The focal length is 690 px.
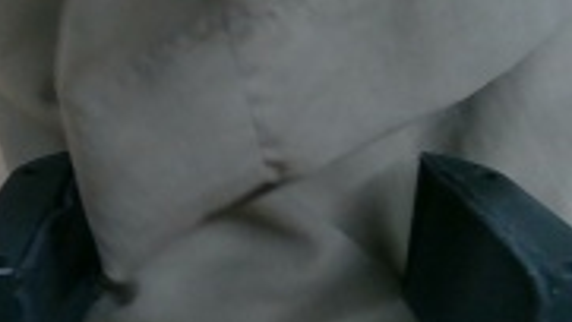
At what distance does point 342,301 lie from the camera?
0.096 metres

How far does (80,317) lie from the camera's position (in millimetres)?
84

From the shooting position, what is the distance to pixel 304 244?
0.095 metres

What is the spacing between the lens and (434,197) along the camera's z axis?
0.305 feet

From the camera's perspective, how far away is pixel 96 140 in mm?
77

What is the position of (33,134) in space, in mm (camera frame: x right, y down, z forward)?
(-37, -4, 95)

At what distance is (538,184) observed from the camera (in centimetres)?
11.6

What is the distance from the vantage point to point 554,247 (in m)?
0.078

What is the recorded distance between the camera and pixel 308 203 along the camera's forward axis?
9.5cm

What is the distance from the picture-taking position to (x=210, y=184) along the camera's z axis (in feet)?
0.276
